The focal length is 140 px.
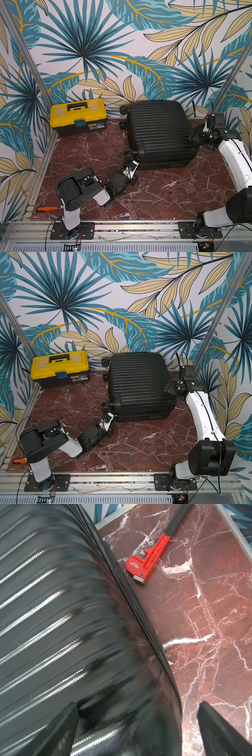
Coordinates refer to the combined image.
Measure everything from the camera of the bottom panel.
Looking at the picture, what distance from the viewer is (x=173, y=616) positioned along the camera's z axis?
298mm

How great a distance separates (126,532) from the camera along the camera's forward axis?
35.4 cm

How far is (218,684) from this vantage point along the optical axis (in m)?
0.260

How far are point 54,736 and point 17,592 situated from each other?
117mm

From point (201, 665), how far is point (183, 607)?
0.116 metres

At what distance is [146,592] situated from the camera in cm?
32.2

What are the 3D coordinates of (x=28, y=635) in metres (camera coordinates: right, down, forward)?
(-0.083, 0.004, 0.128)

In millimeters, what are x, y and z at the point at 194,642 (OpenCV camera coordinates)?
(141, 24, 280)

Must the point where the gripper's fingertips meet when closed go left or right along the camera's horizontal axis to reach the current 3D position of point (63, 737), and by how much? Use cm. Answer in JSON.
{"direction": "left", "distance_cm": 4.2}

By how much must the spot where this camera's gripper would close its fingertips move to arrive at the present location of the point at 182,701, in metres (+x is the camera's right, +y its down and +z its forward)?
(0.106, 0.085, 0.182)

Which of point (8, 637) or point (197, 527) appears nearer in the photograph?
point (8, 637)

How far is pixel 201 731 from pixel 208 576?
0.939ft

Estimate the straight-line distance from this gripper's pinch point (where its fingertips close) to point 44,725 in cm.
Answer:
7.5

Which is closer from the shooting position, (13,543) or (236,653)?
(13,543)

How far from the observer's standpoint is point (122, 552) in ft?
1.149

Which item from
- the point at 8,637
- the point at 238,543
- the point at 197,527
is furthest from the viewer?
the point at 197,527

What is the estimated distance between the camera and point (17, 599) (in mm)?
134

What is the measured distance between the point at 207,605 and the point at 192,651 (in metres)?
0.094

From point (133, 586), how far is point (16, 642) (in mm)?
254

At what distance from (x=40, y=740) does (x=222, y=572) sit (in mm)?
355

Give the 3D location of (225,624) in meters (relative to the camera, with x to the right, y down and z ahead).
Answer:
(0.200, -0.010, 0.266)

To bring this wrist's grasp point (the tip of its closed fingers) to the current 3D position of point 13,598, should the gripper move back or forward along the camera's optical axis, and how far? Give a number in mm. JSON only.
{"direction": "forward", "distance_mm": 39}

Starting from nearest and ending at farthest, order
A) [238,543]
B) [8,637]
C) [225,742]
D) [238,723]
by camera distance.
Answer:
[225,742], [8,637], [238,723], [238,543]

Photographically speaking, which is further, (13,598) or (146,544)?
(146,544)

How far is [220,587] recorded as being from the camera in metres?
0.275

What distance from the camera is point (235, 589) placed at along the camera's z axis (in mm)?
266

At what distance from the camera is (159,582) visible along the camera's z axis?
315mm
